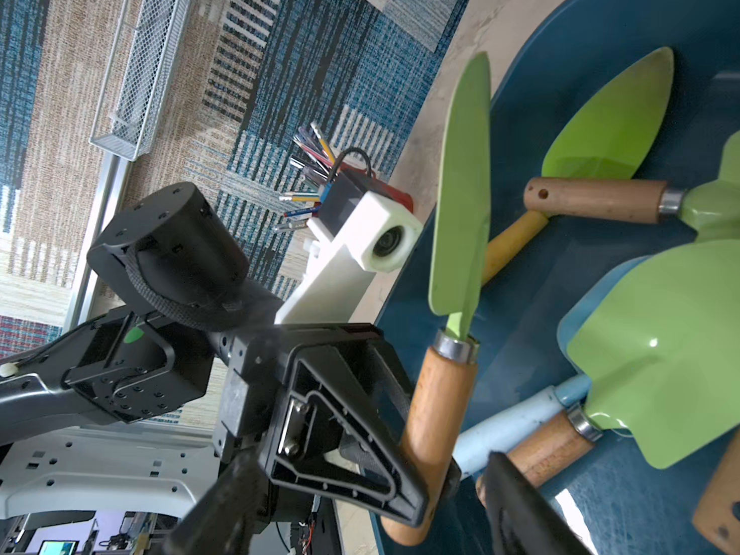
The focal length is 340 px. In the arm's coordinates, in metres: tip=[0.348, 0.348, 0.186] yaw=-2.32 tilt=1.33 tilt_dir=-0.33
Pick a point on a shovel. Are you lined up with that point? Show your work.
Shovel: at (684, 348)
Where the gripper would land if lowered vertically: (666, 503)
Gap right in the image ≈ 0.042 m
Gap up in the image ≈ 0.053 m
Image right, in the arm's axes = (cos(yaw), sin(yaw)) = (cos(-2.32), sin(-2.32)) = (-0.681, -0.732)
Image up, in the arm's axes = (-sin(yaw), cos(yaw)) = (0.732, -0.681)
Move = gap right · image right + gap up · image up = 0.042 · (-0.681, -0.732) + 0.053 · (0.732, -0.681) = (0.010, -0.067) m
Goal = tip + move = (0.348, 0.348) + (0.010, -0.067) = (0.358, 0.281) m
Distance to move = √(0.010² + (-0.067)²) = 0.068 m
Lined up (within 0.02 m)? 0.068 ≥ 0.02, so no
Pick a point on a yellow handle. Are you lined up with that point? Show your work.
Yellow handle: at (520, 233)
Where the gripper would land if lowered vertically: (666, 503)
Gap right in the image ≈ -0.020 m
Gap up in the image ≈ 0.173 m
Image right, in the arm's axes = (cos(yaw), sin(yaw)) = (cos(-2.32), sin(-2.32)) = (-0.681, -0.732)
Image up, in the arm's axes = (-sin(yaw), cos(yaw)) = (0.732, -0.681)
Move = gap right · image right + gap up · image up = -0.020 · (-0.681, -0.732) + 0.173 · (0.732, -0.681) = (0.140, -0.103) m
Goal = tip + move = (0.348, 0.348) + (0.140, -0.103) = (0.488, 0.245) m
Distance to move = √(0.140² + (-0.103)²) = 0.174 m
Lined up (within 0.02 m)? 0.174 ≥ 0.02, so no
